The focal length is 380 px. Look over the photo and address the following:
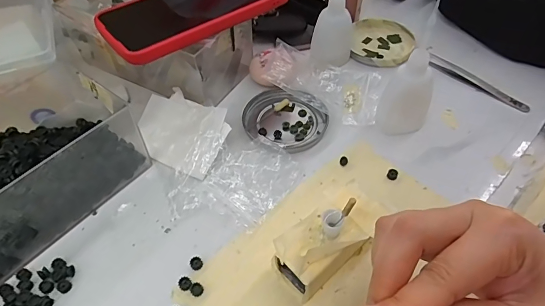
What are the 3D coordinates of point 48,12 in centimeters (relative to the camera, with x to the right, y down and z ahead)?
(-20.3, -12.7, 35.1)

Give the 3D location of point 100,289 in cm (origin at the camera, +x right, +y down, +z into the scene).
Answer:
(-12.0, 9.6, 26.8)

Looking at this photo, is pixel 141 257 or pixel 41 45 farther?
pixel 41 45

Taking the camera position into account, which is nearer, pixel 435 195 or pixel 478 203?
pixel 478 203

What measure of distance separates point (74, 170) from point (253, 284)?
0.534ft

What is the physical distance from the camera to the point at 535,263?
0.549 ft

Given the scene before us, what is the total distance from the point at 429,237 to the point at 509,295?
0.048 m

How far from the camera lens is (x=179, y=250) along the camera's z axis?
287mm

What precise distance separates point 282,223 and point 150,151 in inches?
5.57

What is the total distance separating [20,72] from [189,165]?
0.492 ft

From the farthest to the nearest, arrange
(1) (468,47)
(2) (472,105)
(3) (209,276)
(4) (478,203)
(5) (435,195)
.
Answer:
(1) (468,47), (2) (472,105), (5) (435,195), (3) (209,276), (4) (478,203)

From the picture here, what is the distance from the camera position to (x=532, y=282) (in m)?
0.169

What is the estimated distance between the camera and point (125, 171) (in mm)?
317

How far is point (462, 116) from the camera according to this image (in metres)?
0.366

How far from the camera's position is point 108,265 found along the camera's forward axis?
0.920 ft

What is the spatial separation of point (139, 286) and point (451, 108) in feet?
1.045

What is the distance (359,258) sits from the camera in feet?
0.903

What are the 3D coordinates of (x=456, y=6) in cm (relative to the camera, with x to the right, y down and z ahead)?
(21.0, -16.8, 42.8)

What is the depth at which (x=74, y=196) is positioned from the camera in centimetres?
28.9

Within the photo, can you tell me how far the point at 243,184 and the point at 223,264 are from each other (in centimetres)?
6.6

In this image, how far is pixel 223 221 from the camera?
0.296 meters

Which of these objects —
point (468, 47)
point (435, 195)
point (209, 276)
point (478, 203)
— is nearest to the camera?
point (478, 203)

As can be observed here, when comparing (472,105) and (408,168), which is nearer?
(408,168)
